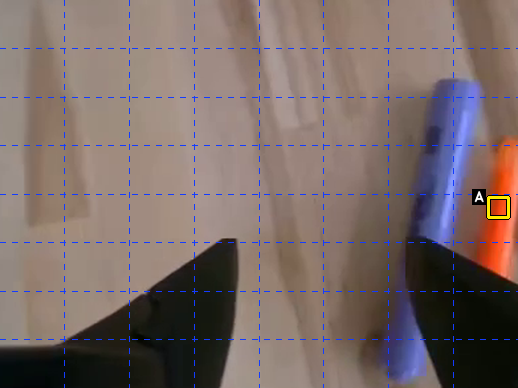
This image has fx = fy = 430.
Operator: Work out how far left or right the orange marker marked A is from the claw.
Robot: Close to 0.076 meters to the right.
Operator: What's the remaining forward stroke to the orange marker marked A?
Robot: It's 0.064 meters.
